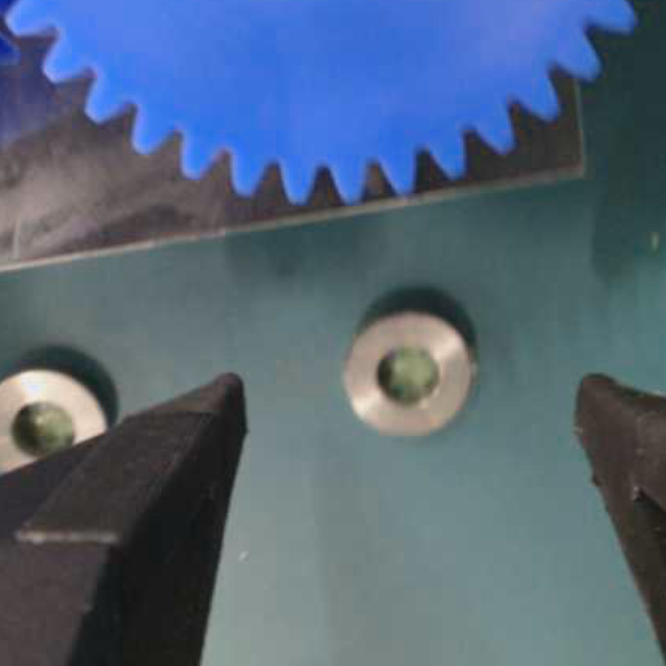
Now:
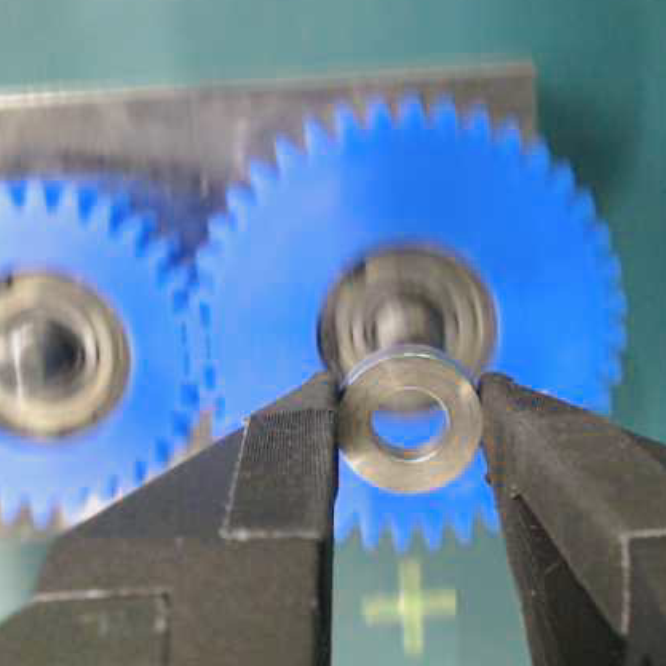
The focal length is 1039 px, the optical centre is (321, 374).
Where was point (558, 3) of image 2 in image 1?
out of view
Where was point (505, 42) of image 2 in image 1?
out of view
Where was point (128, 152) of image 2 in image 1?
out of view
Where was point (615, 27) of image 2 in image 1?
out of view
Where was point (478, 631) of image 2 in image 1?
[509, 407]
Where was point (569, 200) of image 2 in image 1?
out of view
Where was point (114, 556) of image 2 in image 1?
on the gripper
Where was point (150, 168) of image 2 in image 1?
out of view
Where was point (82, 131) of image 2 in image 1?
out of view
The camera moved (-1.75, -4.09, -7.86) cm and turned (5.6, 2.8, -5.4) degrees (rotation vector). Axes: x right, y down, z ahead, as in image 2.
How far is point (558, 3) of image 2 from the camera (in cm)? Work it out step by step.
Same point in image 1: out of view, so can't triangulate
Depth by eye ≈ 25.1 cm
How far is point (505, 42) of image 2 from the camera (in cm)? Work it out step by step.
Same point in image 1: out of view, so can't triangulate
Depth by eye ≈ 25.2 cm
